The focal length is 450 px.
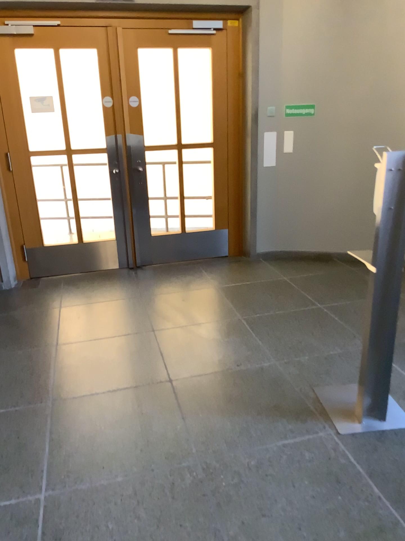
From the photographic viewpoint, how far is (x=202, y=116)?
4398 mm

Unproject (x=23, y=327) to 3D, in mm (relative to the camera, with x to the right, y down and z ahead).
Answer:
(-1367, 482, 3424)

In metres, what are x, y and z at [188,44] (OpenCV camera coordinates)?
(-0.13, -2.04, 4.15)

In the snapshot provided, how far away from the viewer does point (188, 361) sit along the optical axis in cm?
291

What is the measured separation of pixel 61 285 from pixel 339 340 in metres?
2.57

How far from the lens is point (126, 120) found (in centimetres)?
418

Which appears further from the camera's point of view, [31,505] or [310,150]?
[310,150]

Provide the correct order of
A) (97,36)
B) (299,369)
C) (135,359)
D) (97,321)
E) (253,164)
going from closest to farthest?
(299,369) < (135,359) < (97,321) < (97,36) < (253,164)

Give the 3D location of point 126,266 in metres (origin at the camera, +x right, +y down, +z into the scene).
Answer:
(-0.78, 0.02, 4.62)

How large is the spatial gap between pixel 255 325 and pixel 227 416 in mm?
1077

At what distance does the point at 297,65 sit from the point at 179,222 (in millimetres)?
1893

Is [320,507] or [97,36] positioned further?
[97,36]

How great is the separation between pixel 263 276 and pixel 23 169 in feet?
8.07

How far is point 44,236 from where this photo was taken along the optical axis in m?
4.42

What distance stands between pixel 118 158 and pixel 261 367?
254cm

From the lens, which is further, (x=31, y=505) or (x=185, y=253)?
(x=185, y=253)

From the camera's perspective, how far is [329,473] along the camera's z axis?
6.53 ft

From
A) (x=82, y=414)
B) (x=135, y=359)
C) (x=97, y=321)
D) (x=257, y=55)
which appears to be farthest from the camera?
(x=257, y=55)

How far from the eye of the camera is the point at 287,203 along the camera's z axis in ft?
15.4

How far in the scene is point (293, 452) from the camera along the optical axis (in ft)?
6.94

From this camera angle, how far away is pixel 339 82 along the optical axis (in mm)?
4211

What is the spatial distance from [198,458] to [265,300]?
1874mm

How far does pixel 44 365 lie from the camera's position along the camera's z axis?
9.51 feet
